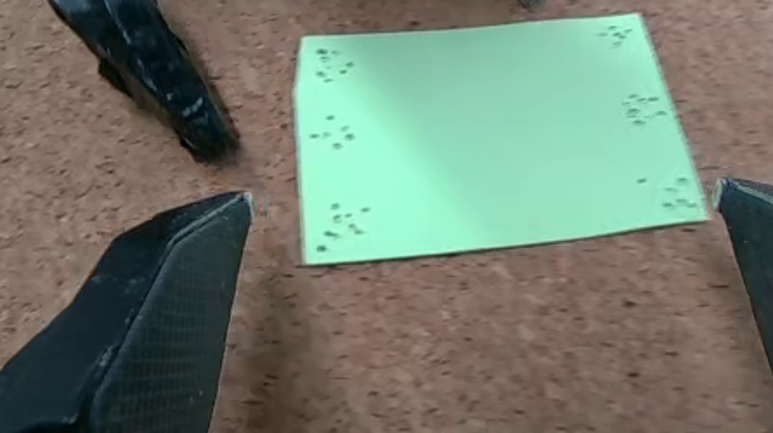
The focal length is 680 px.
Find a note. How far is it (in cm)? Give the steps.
Position in the image: (489, 139)
Opposite edges: (297, 152), (677, 119)
Size in the image = √((677 − 297)² + (152 − 119)²) = 381 px
Real size ≈ 7.5 cm
Depth = focal length × real size / size in the image = 680 × 7.5 / 381 = 13.4 cm
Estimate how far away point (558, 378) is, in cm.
10.7
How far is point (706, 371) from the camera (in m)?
0.11
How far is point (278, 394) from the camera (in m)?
0.10
